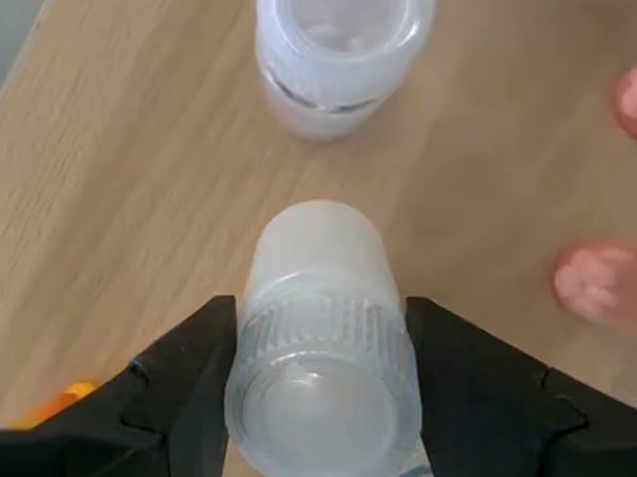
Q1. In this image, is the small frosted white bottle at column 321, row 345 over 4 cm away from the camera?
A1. Yep.

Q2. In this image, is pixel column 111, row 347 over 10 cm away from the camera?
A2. Yep.

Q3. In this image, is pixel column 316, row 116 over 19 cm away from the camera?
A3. Nope.

